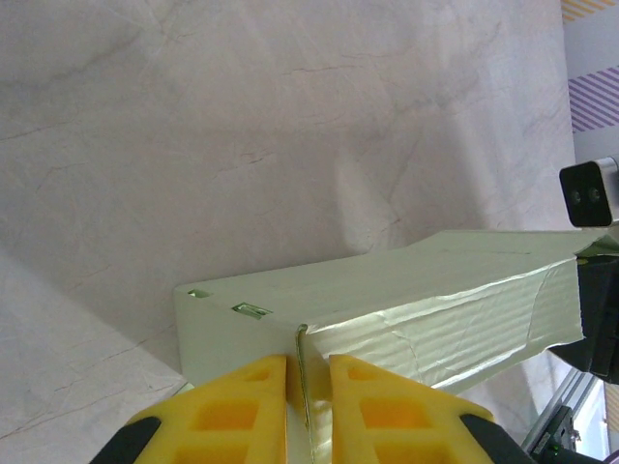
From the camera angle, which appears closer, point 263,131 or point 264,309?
point 264,309

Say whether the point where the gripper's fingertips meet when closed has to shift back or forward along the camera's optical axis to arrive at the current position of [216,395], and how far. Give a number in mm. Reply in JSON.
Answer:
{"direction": "back", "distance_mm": 22}

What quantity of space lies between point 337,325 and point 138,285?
0.332 ft

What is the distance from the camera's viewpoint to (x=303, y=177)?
220 mm

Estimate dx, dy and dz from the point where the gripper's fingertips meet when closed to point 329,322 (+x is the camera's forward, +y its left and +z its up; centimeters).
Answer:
(0.1, -0.5, 1.3)

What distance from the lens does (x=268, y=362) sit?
85 millimetres

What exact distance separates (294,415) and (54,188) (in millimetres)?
119

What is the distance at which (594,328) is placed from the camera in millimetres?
196

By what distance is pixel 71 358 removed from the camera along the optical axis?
0.141m

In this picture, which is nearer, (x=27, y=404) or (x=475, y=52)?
(x=27, y=404)

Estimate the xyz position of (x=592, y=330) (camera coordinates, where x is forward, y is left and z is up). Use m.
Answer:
(0.196, -0.151, -0.051)

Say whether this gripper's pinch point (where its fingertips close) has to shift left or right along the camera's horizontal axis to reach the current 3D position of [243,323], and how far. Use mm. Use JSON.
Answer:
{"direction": "left", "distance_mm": 19}

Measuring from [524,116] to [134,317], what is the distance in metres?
0.481

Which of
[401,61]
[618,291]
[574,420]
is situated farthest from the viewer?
[574,420]

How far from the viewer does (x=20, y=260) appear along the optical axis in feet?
0.435

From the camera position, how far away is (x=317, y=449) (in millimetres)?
90

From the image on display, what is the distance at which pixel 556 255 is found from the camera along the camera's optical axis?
6.78 inches

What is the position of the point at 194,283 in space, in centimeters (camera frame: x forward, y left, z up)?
(17.2, 4.9, -2.3)

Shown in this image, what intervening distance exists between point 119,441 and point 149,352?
112 mm

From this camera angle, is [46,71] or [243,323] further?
[46,71]

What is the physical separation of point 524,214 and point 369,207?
28.1 centimetres

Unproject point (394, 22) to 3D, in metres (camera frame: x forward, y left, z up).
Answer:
(0.284, -0.068, 0.159)

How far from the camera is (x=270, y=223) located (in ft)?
0.667

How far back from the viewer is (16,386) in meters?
0.131

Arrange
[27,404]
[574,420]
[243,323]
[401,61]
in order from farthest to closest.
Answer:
[574,420] > [401,61] > [27,404] > [243,323]

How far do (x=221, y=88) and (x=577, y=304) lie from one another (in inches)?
7.89

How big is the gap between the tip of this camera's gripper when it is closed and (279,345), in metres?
0.010
